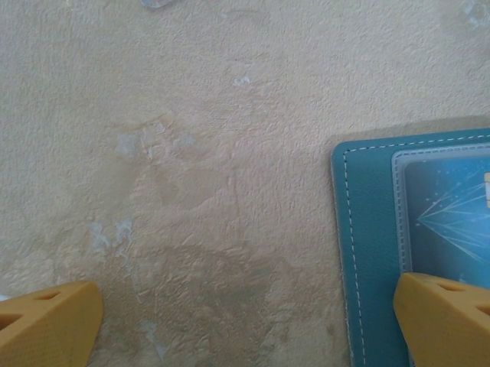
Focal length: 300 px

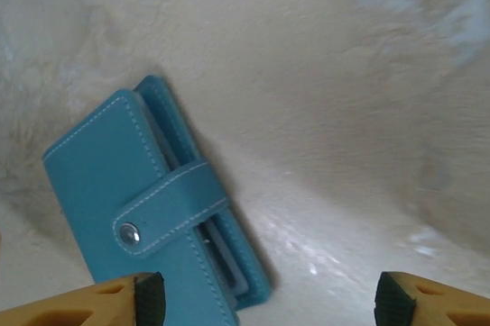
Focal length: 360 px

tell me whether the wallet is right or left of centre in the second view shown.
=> left
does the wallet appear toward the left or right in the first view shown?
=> right
